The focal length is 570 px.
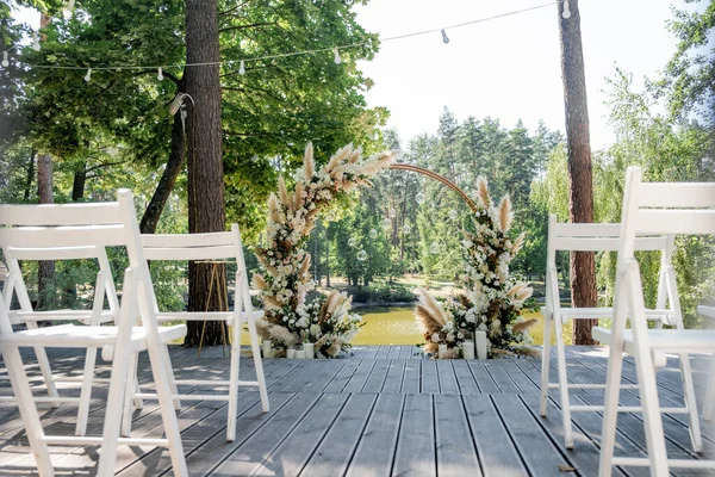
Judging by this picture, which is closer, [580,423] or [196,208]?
[580,423]

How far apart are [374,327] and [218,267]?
47.1ft

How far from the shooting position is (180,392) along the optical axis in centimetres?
337

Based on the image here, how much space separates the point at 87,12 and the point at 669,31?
7522 mm

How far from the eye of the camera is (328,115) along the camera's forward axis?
7773mm

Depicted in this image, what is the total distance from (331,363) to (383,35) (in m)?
5.21

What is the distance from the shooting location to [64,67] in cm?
640

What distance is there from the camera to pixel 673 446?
6.91 feet

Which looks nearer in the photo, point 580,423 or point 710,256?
point 710,256

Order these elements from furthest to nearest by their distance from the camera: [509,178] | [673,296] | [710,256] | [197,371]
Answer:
[509,178], [197,371], [673,296], [710,256]

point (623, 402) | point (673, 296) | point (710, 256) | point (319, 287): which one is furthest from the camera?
point (319, 287)

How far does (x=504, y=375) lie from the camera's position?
3709 millimetres

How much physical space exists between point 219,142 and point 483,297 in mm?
2784

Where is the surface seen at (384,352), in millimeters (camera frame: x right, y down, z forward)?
(228, 967, 4883)

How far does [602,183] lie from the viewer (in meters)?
10.4

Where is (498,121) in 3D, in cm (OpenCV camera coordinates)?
(1013, -842, 4122)

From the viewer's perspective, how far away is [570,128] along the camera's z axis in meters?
6.13

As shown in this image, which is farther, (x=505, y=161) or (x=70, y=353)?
(x=505, y=161)

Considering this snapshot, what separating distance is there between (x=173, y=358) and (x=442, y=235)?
85.1 feet

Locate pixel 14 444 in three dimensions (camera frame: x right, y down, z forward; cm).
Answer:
(-137, 82, 230)

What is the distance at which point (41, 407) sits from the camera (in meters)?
2.91

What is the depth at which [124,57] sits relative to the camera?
21.5 ft

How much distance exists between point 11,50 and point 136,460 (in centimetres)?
488
